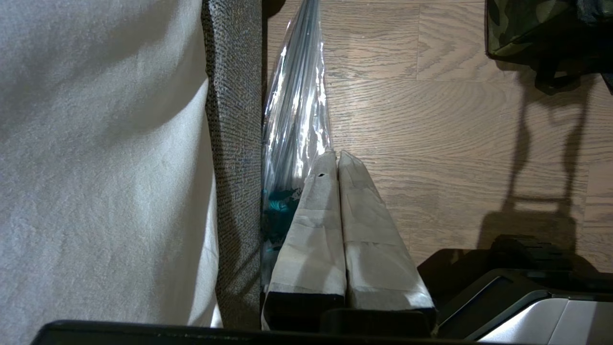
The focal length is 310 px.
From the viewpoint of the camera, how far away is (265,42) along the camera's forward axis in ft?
1.811

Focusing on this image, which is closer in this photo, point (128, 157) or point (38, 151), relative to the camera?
point (38, 151)

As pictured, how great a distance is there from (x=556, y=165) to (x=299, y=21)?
0.517m

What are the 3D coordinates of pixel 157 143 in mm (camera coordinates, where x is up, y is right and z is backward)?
(17, -77, -159)

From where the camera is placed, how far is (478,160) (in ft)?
1.798

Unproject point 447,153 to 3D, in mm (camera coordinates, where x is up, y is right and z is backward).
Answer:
(42, 249, -549)

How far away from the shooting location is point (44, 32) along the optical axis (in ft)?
0.294

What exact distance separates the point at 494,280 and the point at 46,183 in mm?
427

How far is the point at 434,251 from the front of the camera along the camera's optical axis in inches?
22.16

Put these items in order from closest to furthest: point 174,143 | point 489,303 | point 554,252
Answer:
1. point 174,143
2. point 489,303
3. point 554,252

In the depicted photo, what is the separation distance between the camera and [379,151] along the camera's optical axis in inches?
21.79

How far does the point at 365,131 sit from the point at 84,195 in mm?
488

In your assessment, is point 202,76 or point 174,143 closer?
point 174,143

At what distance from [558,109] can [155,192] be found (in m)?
0.656

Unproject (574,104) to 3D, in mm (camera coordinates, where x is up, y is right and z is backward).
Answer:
(125, 468, -535)

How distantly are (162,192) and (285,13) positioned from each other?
49.2cm

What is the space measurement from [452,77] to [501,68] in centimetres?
8.6

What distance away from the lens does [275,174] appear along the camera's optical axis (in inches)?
19.41

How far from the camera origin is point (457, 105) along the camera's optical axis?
0.543m

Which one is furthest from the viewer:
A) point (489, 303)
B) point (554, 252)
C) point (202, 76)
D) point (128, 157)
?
point (554, 252)

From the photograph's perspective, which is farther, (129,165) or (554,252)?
(554,252)

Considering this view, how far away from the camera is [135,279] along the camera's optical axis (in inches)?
4.93

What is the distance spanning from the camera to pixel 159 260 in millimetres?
141
